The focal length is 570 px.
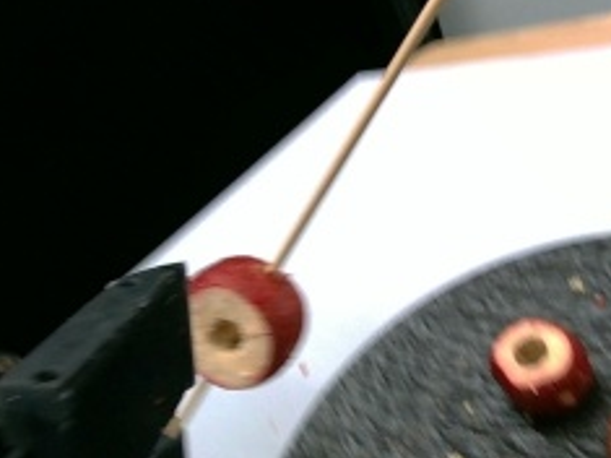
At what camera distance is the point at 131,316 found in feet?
0.259

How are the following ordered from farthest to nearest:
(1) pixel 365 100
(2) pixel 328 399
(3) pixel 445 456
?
(1) pixel 365 100, (2) pixel 328 399, (3) pixel 445 456

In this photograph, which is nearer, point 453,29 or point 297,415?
point 297,415

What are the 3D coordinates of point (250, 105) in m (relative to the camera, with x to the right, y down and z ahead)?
(-0.122, -0.284, 1.338)

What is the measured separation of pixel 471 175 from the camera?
1.082ft

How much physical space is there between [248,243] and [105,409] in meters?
0.355

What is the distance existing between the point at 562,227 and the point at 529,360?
10.0 cm

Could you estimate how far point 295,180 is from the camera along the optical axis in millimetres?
475

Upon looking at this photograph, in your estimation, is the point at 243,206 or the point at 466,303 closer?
the point at 466,303

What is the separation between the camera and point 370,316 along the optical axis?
0.278m

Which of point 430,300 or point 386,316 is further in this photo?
point 386,316

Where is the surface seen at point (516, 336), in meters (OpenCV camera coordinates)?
(0.069, 0.035, 0.178)

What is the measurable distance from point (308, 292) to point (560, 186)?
0.488 ft

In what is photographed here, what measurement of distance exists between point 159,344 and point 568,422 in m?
0.139

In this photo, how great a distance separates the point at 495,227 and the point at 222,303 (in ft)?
0.624

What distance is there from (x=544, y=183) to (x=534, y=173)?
1.5 cm

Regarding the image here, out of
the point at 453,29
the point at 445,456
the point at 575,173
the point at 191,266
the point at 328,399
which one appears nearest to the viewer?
the point at 445,456

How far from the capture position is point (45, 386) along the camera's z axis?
0.209ft

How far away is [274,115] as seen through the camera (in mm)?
1370

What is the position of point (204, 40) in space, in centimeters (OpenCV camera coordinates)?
(-21.6, -40.8, 127.4)

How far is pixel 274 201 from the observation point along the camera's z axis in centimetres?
46.3

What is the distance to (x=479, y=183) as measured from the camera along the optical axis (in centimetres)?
31.8

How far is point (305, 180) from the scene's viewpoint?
18.23 inches
